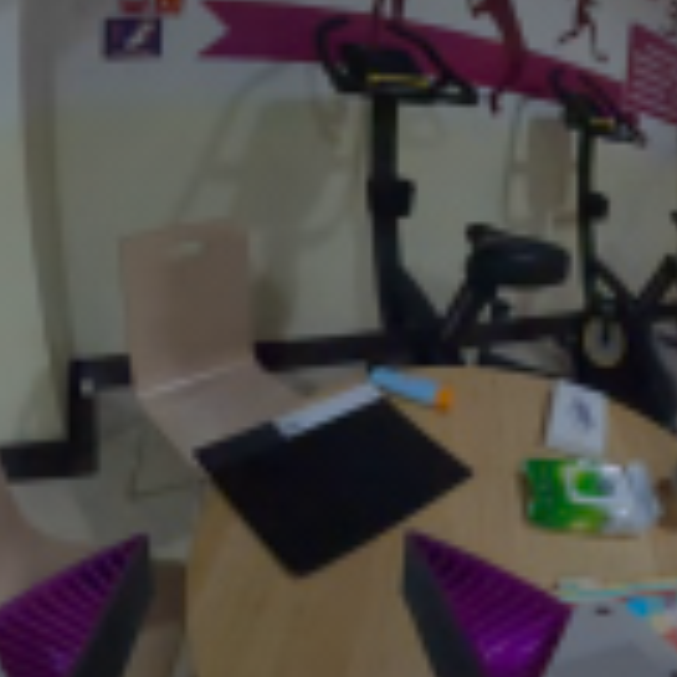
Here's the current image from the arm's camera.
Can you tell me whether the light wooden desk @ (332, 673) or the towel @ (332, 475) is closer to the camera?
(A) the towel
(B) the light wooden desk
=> B
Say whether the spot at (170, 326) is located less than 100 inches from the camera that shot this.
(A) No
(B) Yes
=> B
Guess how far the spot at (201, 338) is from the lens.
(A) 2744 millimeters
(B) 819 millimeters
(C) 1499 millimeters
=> C
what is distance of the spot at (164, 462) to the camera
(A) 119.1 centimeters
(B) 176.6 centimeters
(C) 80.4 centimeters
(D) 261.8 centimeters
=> B
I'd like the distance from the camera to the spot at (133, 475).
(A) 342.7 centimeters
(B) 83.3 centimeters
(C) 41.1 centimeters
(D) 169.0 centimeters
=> D
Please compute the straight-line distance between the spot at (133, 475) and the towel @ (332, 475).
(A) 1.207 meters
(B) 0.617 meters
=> A
